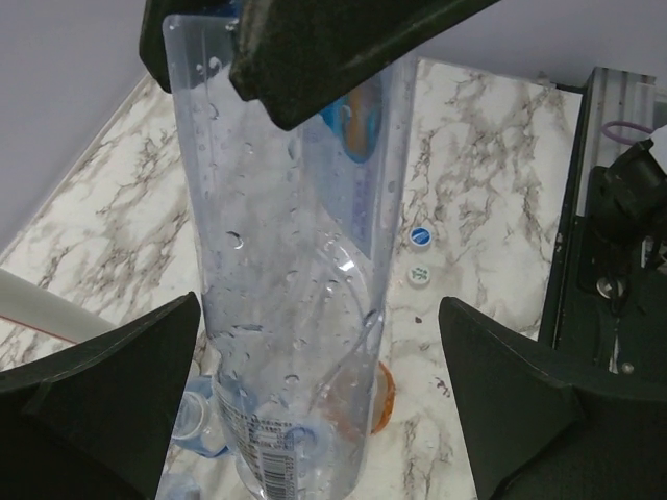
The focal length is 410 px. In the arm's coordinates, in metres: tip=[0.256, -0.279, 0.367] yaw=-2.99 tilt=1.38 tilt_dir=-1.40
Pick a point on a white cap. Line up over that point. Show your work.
White cap: pixel (418, 273)
Spot straight below the gripper: (318, 306)
Error right in the picture: about 0.087 m
Error up in the picture: about 0.177 m
Picture right, in the arm's axes = (cos(yaw), sin(yaw)) = (cos(-2.99), sin(-2.99)) = (-0.989, -0.151)
Picture up, in the arm's axes = (-sin(yaw), cos(yaw)) = (0.151, -0.989)
Move = error right * picture right + error up * picture up = 0.087 * (-0.989, -0.151) + 0.177 * (0.151, -0.989) = (-0.059, -0.188) m
Goal = tip + move = (0.256, -0.279) + (-0.059, -0.188) = (0.197, -0.467) m
Length of the move = sqrt((-0.059)^2 + (-0.188)^2) = 0.197 m
Already lined up (within 0.02 m)? 0.197 >= 0.02, so no
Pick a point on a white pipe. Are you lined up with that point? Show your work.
White pipe: pixel (28, 306)
Spot straight below the gripper: (318, 306)
Error right in the picture: about -0.181 m
Error up in the picture: about 0.033 m
Picture right, in the arm's axes = (cos(yaw), sin(yaw)) = (cos(-2.99), sin(-2.99)) = (-0.989, -0.151)
Picture up, in the arm's axes = (-sin(yaw), cos(yaw)) = (0.151, -0.989)
Move = error right * picture right + error up * picture up = -0.181 * (-0.989, -0.151) + 0.033 * (0.151, -0.989) = (0.184, -0.005) m
Goal = tip + move = (0.256, -0.279) + (0.184, -0.005) = (0.440, -0.284) m
Length of the move = sqrt(0.184^2 + (-0.005)^2) = 0.184 m
Lined up (within 0.02 m)? 0.184 >= 0.02, so no
